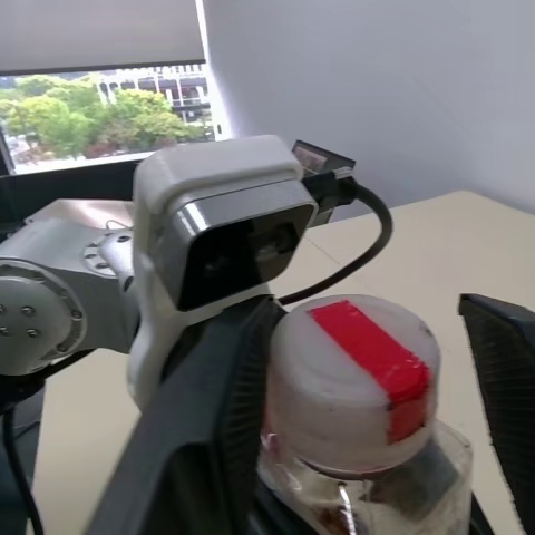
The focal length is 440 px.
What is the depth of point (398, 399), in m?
0.081
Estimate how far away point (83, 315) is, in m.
0.194
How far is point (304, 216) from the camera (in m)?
0.124
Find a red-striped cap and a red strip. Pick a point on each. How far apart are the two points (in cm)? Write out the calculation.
Red-striped cap: at (354, 368), depth ≈ 8.6 cm
Red strip: at (399, 372), depth ≈ 8.6 cm
Gap in the image plane ≈ 0.9 cm
Depth gap = 8.6 - 8.6 = 0.0 cm
Total distance = √(gap in the image plane² + depth gap²) = √(0.9² + 0.0²) = 0.9 cm
